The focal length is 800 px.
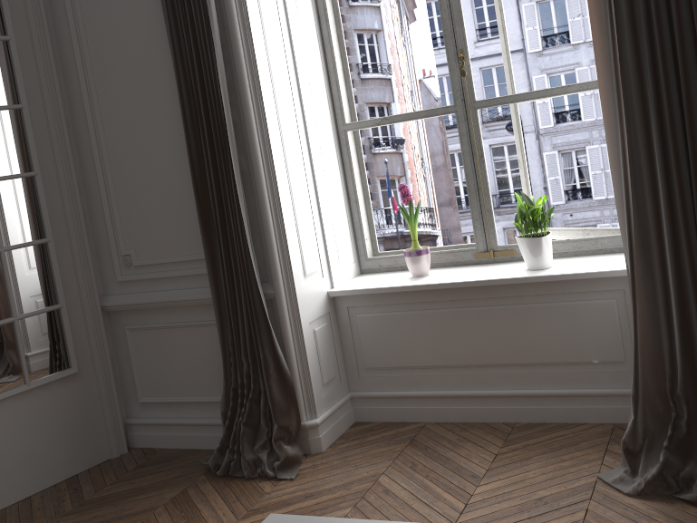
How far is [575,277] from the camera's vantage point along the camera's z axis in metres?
3.49

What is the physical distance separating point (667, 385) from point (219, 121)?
217cm

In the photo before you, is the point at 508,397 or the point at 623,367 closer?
the point at 623,367

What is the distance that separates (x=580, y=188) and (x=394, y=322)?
128 inches

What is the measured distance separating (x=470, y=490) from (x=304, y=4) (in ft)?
8.04

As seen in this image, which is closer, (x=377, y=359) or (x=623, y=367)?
(x=623, y=367)

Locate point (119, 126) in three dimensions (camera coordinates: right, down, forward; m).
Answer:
(-1.16, -0.68, 4.01)

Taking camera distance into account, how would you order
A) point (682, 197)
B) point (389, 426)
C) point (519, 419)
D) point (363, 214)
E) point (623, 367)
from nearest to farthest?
1. point (682, 197)
2. point (623, 367)
3. point (519, 419)
4. point (389, 426)
5. point (363, 214)

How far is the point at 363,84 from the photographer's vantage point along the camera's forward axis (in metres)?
6.93

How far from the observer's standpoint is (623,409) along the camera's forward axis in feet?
11.7

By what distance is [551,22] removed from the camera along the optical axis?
6385mm

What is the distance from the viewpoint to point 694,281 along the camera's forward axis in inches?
111

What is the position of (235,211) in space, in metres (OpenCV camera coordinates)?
(-0.52, -0.23, 3.68)

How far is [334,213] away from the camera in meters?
4.14

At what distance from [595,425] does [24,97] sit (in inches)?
122

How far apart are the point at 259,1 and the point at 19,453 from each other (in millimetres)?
2406

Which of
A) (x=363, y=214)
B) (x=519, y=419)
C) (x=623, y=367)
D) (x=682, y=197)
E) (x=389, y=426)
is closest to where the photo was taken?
(x=682, y=197)

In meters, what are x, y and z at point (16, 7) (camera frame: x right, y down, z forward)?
(-1.63, -1.24, 3.86)

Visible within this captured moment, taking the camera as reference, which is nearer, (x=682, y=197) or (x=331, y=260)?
(x=682, y=197)

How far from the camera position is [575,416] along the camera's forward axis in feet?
12.0

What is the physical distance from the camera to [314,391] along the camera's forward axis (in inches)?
151

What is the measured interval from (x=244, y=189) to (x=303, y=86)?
0.62m

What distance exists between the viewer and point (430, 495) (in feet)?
10.6
